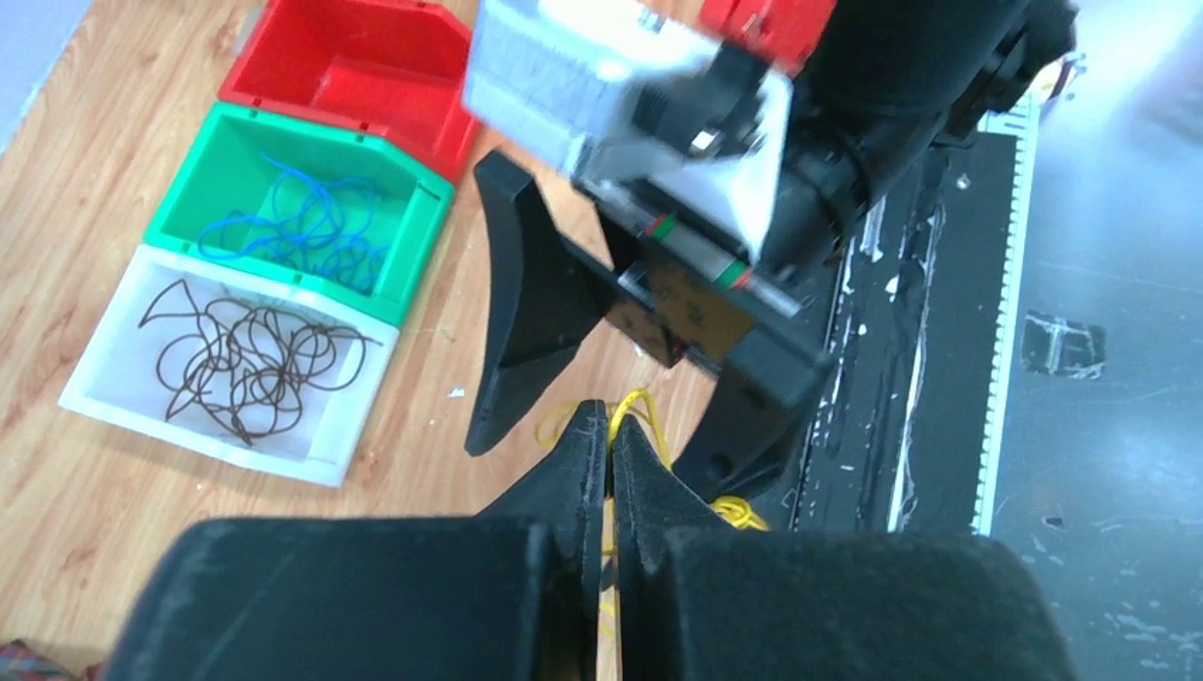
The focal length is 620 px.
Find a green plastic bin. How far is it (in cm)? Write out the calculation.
Location: (227, 176)
Opposite edges: (183, 164), (432, 246)
Size in pixels = √((432 - 183)² + (246 - 164)²) = 262 px
Actual size ≈ 18.6 cm
Depth = focal length × actual size / size in pixels = 620 × 18.6 / 262 = 44.0 cm
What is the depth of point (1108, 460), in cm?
42.4
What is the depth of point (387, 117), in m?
0.533
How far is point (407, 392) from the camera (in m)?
0.470
